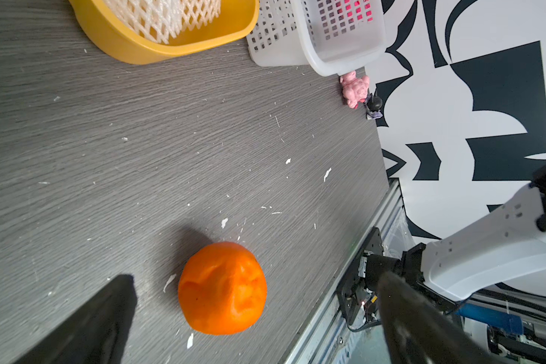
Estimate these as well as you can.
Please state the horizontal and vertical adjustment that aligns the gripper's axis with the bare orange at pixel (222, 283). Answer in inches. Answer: Left 0.9 inches / down 3.8 inches.
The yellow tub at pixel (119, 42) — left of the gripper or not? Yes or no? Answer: Yes.
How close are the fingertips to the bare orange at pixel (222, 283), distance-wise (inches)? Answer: About 4.8 inches.
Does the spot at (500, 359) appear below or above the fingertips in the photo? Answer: Below.
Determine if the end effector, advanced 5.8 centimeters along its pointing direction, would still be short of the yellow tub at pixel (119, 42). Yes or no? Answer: Yes.
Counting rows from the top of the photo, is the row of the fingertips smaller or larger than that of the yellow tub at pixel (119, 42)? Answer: Larger.
